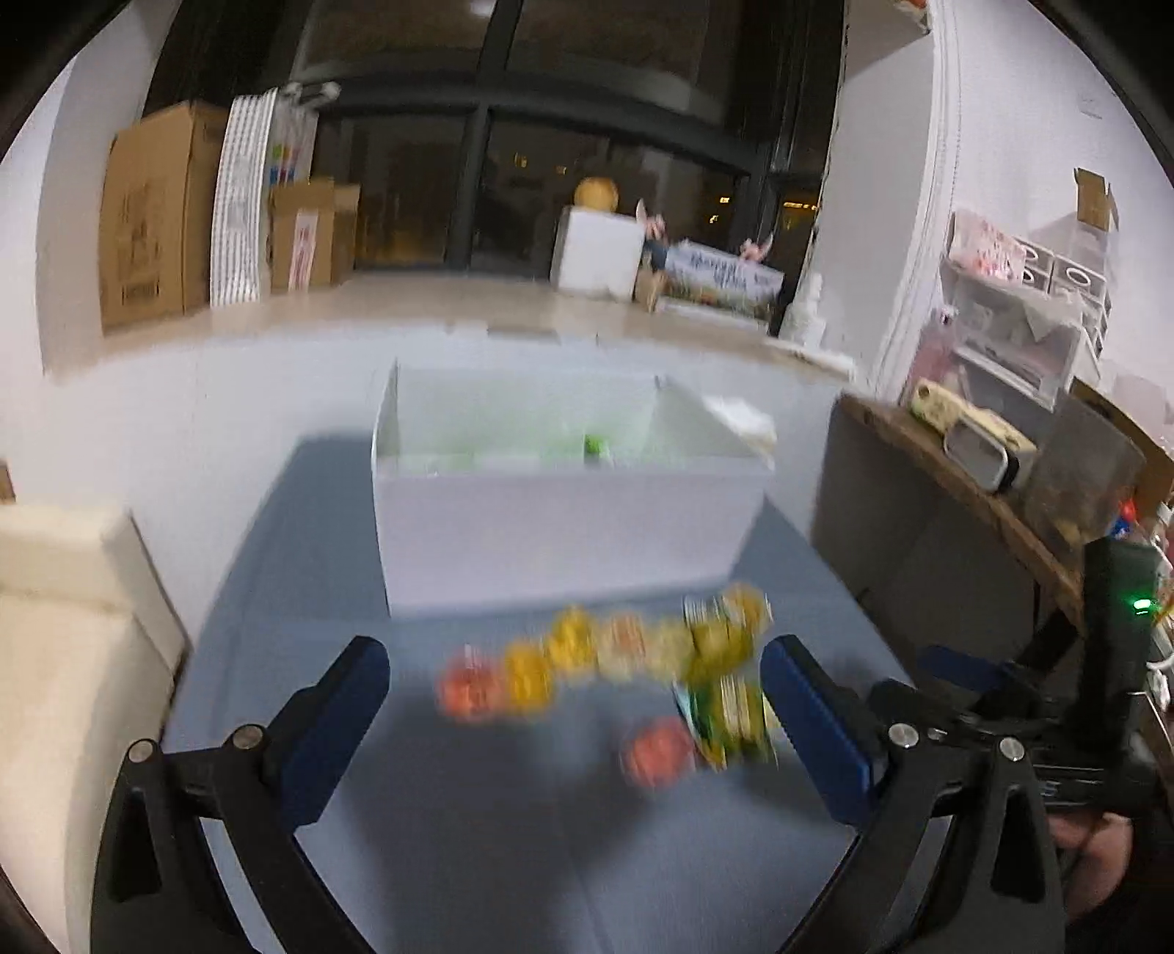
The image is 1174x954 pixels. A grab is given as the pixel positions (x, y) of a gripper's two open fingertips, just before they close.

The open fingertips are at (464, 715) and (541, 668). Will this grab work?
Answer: No

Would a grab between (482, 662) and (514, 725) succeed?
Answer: Yes

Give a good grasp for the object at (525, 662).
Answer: [[483, 655], [528, 729]]

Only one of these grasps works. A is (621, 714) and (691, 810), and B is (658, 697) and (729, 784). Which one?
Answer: A

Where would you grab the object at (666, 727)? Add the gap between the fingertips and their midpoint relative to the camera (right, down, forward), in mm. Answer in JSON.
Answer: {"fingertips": [[624, 732], [696, 782]], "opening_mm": 54, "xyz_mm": [48, 147, 235]}

